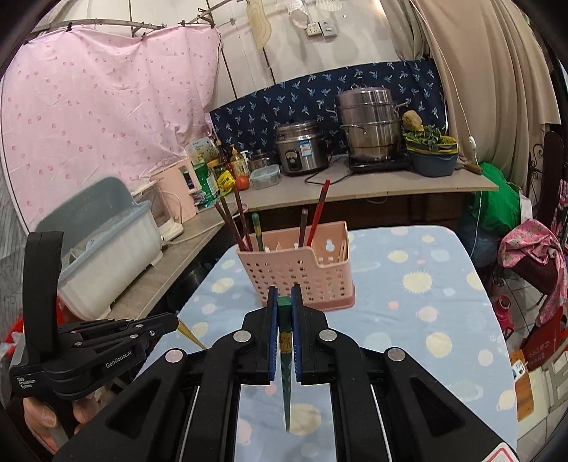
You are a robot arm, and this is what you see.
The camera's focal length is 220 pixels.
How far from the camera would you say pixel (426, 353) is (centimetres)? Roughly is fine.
25 cm
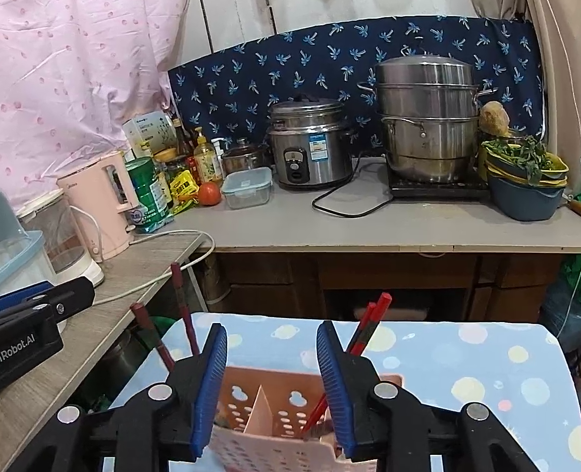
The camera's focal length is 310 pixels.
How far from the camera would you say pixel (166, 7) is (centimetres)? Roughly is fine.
94 cm
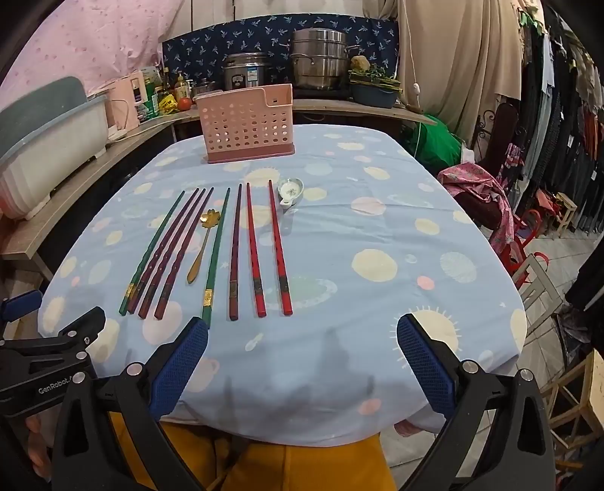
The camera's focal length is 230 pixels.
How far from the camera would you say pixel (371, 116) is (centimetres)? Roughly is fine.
86 cm
